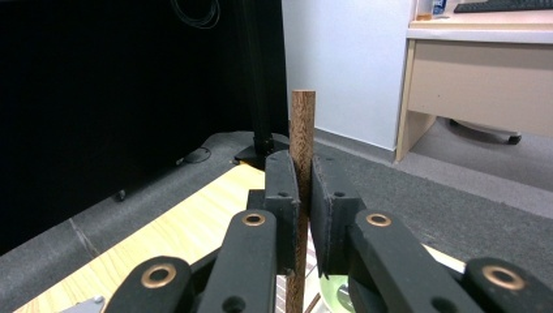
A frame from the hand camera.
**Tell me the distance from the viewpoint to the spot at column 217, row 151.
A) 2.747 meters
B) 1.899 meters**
B

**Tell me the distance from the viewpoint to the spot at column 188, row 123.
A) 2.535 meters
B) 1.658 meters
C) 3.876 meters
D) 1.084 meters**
B

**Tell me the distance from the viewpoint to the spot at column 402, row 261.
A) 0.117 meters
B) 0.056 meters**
B

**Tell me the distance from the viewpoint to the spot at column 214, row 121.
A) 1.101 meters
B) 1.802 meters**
B

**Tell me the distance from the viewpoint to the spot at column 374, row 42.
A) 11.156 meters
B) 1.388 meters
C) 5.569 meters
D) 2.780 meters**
B

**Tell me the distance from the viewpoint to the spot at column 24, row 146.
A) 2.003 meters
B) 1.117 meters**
B

